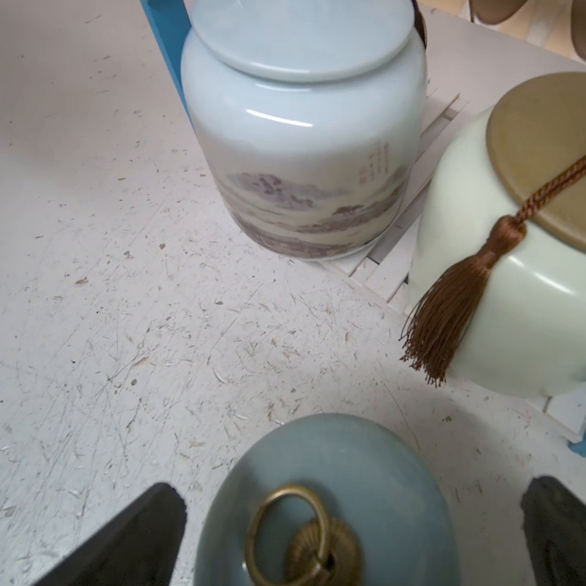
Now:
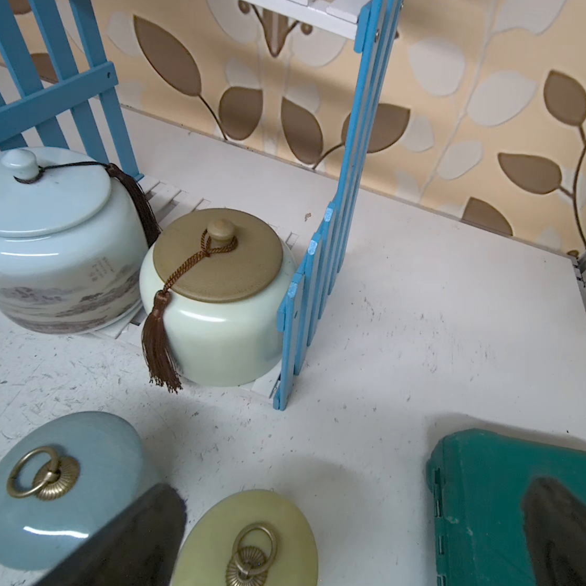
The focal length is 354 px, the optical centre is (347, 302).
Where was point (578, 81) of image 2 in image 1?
out of view
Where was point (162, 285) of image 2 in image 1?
[511, 207]
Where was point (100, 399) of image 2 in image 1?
[321, 357]
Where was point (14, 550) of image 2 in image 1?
out of view
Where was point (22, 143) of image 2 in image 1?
out of view
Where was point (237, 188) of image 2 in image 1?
[496, 87]
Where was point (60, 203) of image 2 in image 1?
[347, 31]
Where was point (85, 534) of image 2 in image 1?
out of view
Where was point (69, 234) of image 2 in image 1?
[352, 90]
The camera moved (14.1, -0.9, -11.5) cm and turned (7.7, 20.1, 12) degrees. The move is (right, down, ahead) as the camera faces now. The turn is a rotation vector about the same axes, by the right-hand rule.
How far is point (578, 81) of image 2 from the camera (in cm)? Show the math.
Same point in image 1: out of view, so can't triangulate
Depth by eye ~ 46.3 cm
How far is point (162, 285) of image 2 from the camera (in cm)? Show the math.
Same point in image 1: (511, 207)
Lens distortion: small, but non-square pixels can throw off triangulation
Depth by eye ~ 26.0 cm
